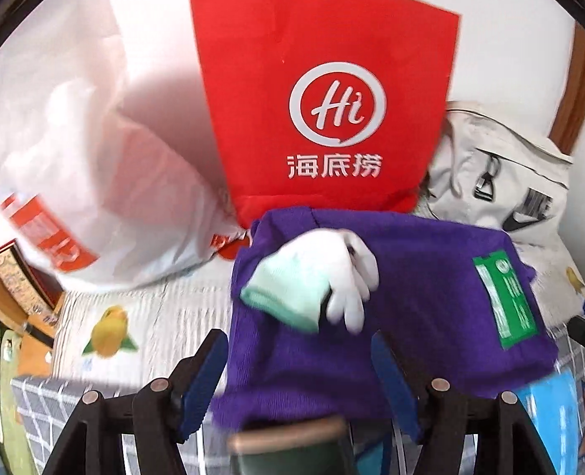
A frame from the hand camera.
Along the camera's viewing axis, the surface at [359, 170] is 256 mm out.
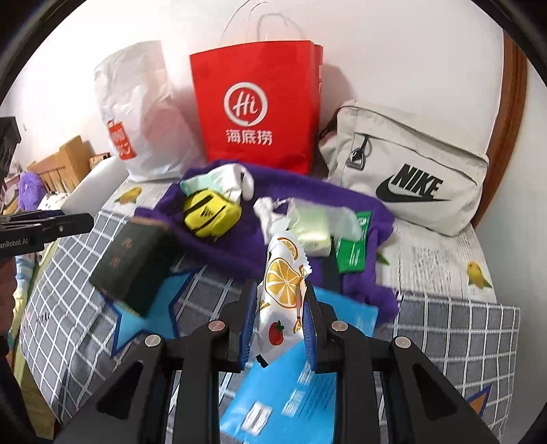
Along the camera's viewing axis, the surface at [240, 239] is 300 mm out.
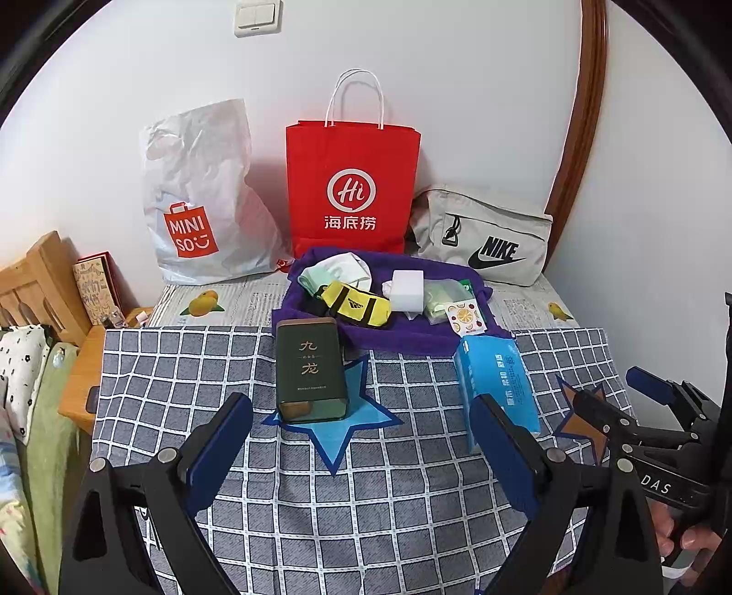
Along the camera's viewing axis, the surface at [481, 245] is 523 mm out.
